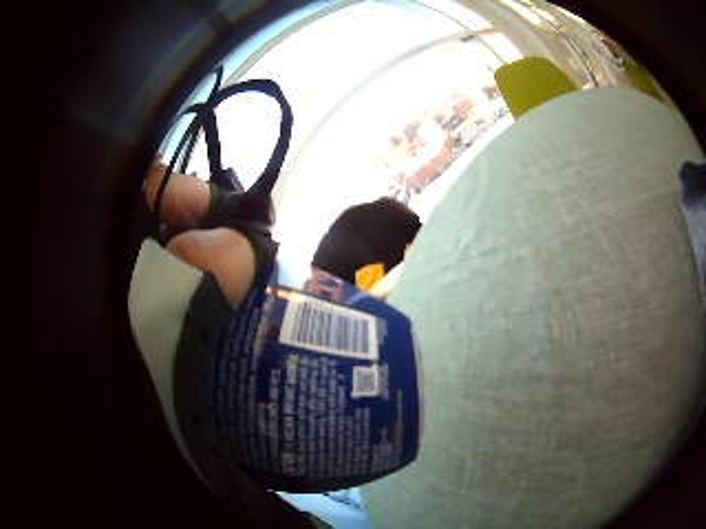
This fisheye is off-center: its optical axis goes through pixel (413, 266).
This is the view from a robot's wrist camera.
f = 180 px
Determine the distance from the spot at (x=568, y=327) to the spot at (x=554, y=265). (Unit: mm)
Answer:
Approximately 47 mm.
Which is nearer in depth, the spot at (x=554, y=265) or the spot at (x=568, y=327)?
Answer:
The spot at (x=568, y=327).
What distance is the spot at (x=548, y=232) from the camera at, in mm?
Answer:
Approximately 121 mm.
